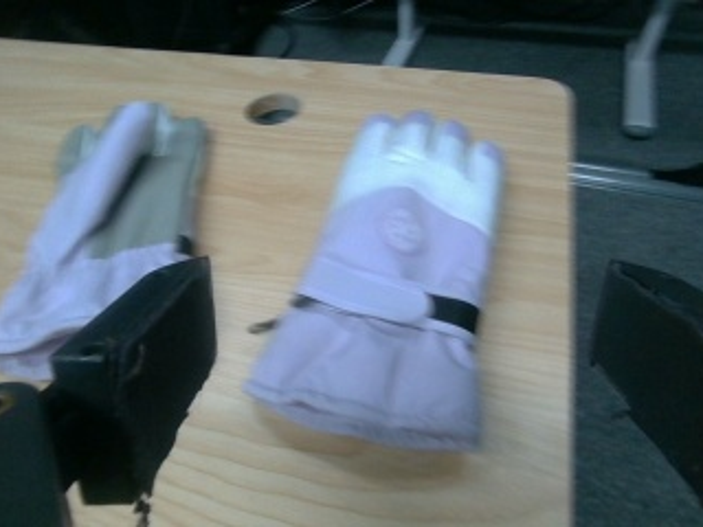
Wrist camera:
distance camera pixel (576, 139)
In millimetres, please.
1293 mm
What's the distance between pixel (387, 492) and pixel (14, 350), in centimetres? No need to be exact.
21 cm
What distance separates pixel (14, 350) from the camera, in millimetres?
255 mm
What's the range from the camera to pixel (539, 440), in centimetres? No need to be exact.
23 cm
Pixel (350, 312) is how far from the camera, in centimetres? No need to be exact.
24 cm
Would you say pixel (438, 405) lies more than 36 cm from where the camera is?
no
